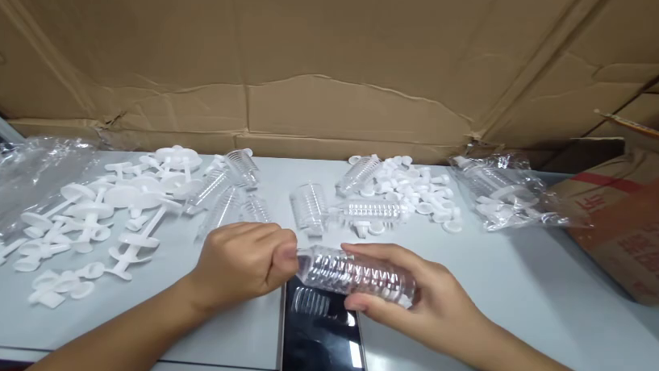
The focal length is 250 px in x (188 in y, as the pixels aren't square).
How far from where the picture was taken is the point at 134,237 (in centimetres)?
28.0

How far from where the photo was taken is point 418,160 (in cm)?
51.5

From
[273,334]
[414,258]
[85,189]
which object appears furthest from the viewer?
[85,189]

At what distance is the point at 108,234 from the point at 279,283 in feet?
0.94

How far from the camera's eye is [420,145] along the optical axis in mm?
494

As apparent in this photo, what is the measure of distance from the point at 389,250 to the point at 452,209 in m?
0.23

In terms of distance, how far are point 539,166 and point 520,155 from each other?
6.8 centimetres

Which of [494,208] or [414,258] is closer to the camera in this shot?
[414,258]

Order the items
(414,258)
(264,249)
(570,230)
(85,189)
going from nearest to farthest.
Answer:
(264,249), (414,258), (85,189), (570,230)

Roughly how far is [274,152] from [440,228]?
0.31 meters

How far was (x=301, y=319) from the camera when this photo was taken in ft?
1.06

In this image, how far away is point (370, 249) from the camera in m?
0.22

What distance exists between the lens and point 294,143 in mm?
463

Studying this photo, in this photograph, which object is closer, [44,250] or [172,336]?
[172,336]

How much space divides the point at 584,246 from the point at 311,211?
0.36 metres

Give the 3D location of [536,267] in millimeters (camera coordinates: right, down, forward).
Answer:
(247, 133, 374)

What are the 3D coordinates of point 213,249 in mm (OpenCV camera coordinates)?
(-95, 69, 196)

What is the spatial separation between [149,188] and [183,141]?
152 millimetres

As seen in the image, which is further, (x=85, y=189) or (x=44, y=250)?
(x=85, y=189)

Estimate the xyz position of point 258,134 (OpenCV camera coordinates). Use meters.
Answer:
(-0.132, -0.124, 0.443)

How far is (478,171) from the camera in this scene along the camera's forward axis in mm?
482

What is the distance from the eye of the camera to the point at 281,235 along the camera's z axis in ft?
0.69

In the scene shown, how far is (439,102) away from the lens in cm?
42.8
